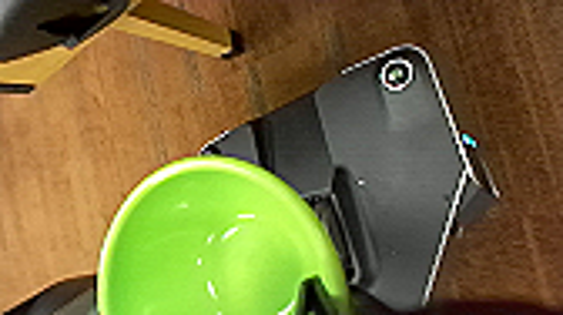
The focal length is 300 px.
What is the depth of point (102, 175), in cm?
174.1
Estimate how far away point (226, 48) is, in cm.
100.4
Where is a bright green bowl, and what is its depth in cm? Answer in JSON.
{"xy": [212, 246], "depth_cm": 16.8}
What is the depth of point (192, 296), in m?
0.16
